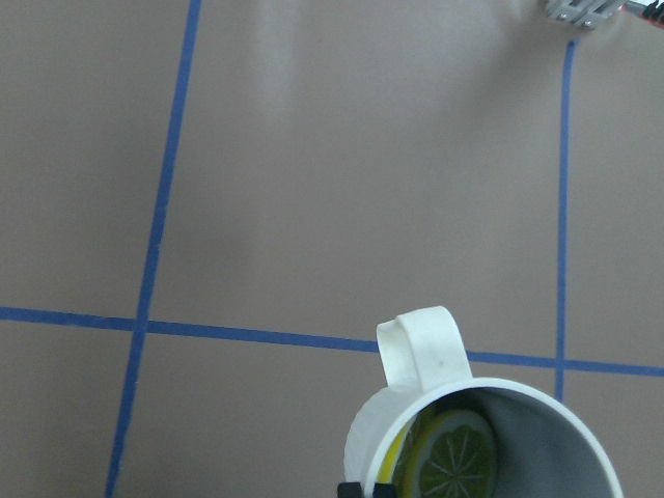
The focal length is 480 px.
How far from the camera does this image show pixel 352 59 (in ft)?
1.553

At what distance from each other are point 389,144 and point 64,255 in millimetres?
304

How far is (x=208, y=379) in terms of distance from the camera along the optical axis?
40.5 centimetres

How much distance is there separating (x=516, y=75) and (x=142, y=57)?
0.376m

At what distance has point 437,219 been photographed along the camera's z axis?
1.553 ft

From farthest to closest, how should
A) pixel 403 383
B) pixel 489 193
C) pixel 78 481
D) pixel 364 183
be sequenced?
pixel 489 193
pixel 364 183
pixel 78 481
pixel 403 383

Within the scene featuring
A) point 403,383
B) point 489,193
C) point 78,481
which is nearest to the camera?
point 403,383

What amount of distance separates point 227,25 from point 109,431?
367 mm

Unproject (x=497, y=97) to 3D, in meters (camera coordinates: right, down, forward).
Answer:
(0.174, -0.163, 0.508)

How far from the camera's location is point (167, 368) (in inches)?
15.70

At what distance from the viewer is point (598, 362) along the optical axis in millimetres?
496

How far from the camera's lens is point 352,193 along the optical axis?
456 mm

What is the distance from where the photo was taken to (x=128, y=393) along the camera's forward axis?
1.277 ft

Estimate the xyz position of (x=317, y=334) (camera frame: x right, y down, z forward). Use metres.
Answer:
(-0.013, 0.074, 0.432)

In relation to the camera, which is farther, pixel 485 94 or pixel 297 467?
pixel 485 94

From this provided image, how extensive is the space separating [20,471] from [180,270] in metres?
0.192

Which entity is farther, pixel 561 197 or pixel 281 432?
pixel 561 197

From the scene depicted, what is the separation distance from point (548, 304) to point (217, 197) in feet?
1.125

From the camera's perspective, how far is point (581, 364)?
491 millimetres

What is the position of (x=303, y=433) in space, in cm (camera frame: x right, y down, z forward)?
(-2.5, 15.7, 41.8)

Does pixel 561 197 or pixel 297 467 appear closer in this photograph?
pixel 297 467

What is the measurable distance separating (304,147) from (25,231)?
244mm

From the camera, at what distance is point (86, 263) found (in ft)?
1.294
